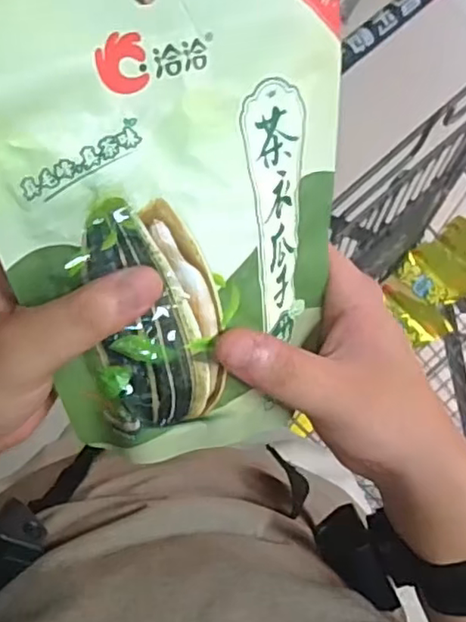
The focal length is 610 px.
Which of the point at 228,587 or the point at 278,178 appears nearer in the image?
the point at 278,178

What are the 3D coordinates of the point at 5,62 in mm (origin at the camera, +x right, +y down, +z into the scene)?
(-76, -81, 200)

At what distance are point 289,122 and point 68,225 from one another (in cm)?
9.5

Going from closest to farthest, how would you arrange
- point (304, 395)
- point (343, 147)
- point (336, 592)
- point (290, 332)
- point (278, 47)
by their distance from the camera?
point (278, 47) → point (304, 395) → point (290, 332) → point (336, 592) → point (343, 147)

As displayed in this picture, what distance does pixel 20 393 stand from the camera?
0.788 ft

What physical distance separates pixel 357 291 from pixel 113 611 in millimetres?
207

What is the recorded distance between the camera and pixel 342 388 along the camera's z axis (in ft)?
0.88

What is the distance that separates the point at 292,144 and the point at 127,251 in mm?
78

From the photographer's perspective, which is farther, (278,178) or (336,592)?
(336,592)

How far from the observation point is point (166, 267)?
242 mm

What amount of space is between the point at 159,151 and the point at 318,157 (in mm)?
73

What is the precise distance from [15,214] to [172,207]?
0.06 m

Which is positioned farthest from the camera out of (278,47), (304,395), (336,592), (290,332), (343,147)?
(343,147)

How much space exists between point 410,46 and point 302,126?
5.683 ft

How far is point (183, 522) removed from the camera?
14.89 inches

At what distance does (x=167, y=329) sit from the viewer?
0.25 m

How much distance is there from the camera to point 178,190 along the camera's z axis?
23.4 centimetres

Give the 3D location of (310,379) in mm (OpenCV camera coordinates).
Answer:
(31, 30, 263)

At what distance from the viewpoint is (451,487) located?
0.30m

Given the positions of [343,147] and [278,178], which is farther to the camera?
[343,147]

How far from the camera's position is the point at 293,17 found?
0.23 meters

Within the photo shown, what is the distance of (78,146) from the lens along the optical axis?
222mm

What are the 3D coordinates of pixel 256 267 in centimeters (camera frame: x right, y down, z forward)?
(0.8, -1.7, 25.7)
